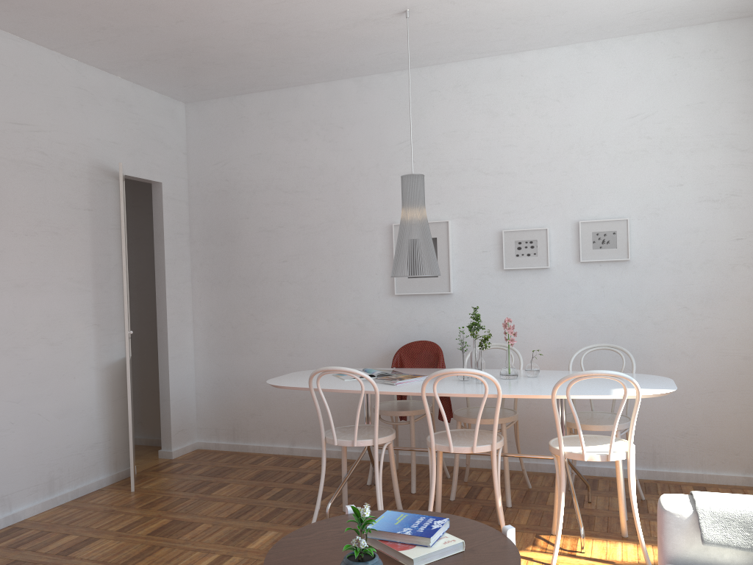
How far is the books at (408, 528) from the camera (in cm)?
165.3
